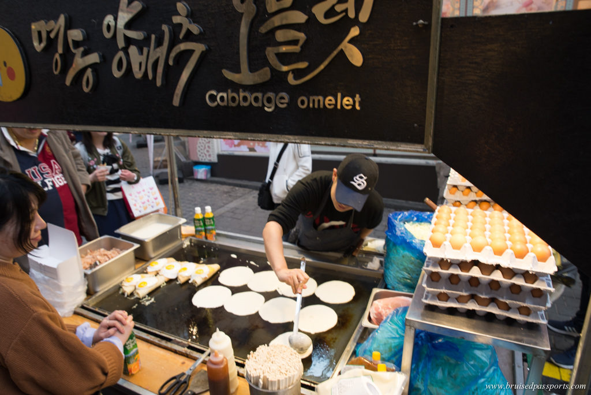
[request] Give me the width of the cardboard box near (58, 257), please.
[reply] It's about 0.20 m across.
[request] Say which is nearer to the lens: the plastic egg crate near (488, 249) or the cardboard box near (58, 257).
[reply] That's the plastic egg crate.
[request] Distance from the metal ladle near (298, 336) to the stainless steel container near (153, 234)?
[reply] They're about 0.79 m apart.
